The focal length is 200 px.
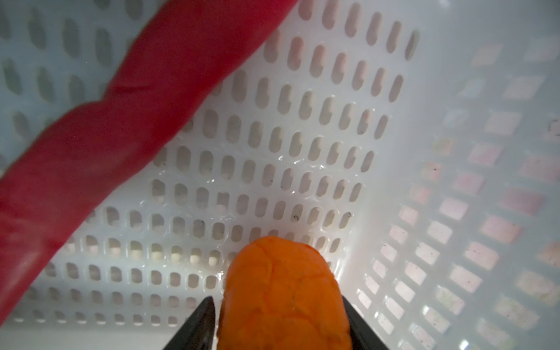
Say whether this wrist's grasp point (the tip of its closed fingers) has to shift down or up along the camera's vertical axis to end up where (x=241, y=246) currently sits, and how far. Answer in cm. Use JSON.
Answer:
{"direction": "up", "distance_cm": 2.2}

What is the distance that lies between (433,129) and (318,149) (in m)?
0.048

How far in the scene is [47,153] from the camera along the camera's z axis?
0.064 m

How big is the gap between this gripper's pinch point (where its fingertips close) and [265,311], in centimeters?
3.1

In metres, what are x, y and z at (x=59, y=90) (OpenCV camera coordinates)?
(-0.080, -0.036, 0.074)

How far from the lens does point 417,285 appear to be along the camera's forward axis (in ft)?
0.284

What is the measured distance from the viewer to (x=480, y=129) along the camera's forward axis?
69 mm

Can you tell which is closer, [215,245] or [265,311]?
[265,311]

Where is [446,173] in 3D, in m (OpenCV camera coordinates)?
(0.069, -0.007, 0.078)

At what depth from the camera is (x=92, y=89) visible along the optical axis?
2.95 inches

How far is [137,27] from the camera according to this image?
70 millimetres

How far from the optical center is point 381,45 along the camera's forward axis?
83mm

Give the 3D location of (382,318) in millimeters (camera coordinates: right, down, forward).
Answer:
(57, 62, 101)

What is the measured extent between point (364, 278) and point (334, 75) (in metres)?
0.101

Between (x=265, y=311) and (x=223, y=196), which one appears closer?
(x=265, y=311)

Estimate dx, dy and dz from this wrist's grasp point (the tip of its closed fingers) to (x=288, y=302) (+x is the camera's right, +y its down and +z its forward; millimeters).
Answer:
(6, -15, -26)

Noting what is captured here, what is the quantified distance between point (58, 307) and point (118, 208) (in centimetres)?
7.2

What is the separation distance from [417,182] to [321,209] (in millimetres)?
45

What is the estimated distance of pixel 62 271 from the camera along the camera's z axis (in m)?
0.101

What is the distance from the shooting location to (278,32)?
0.077m

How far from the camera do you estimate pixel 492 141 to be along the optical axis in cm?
6.6

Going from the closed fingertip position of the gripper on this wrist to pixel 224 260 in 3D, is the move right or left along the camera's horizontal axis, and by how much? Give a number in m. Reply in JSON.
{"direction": "left", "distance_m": 0.027}

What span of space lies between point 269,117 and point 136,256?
0.314 feet

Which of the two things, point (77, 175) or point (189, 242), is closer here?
point (77, 175)

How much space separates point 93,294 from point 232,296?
9.3 centimetres
